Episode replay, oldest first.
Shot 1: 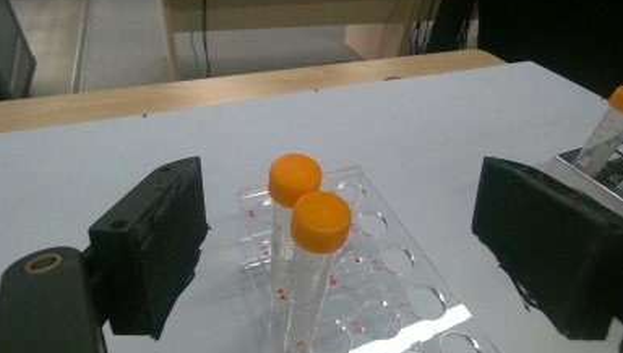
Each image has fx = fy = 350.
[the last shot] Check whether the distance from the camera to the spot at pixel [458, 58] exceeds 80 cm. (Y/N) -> N.
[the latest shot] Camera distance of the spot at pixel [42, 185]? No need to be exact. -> 27 cm.
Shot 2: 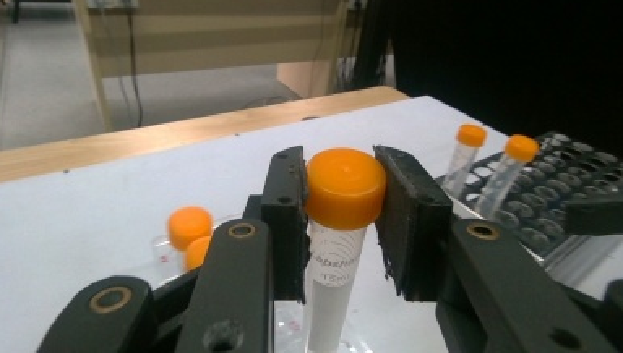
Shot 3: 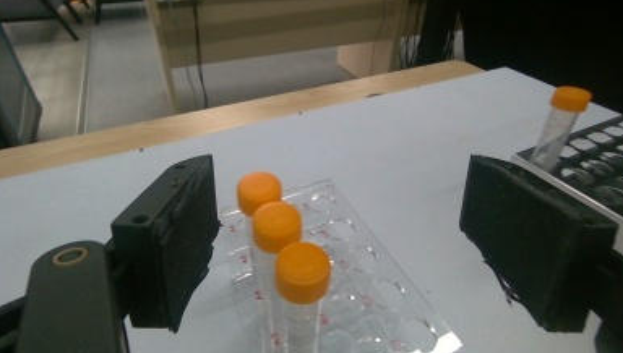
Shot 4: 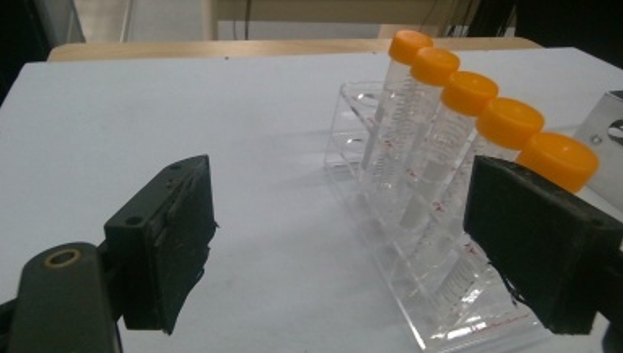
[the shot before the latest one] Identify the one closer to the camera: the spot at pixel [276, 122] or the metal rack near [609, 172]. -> The metal rack near [609, 172].
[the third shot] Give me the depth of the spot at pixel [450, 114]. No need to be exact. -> 48 cm.
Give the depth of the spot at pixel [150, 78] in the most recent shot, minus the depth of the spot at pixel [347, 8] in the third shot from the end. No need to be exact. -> -141 cm.
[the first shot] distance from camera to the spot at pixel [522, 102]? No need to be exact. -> 47 cm.
